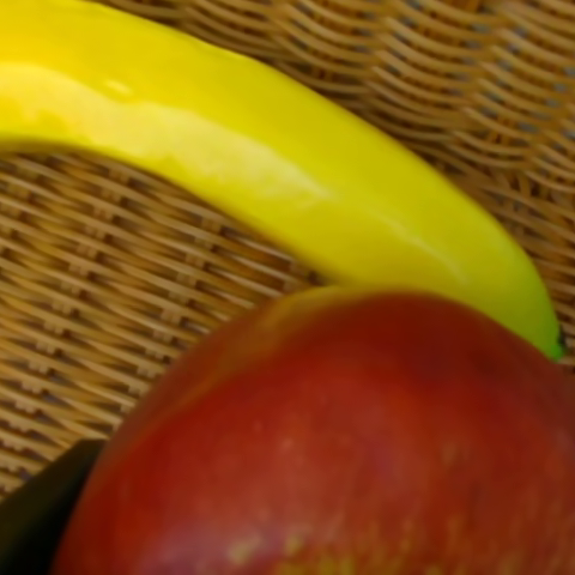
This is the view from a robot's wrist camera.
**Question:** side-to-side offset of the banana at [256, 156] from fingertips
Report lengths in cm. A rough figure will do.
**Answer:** 2 centimetres to the left

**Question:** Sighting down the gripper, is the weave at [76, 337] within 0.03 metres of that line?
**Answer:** No

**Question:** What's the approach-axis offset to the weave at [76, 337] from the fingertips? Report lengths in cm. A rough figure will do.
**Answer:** 7 centimetres

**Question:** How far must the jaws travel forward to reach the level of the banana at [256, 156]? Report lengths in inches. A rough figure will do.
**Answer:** 2 inches

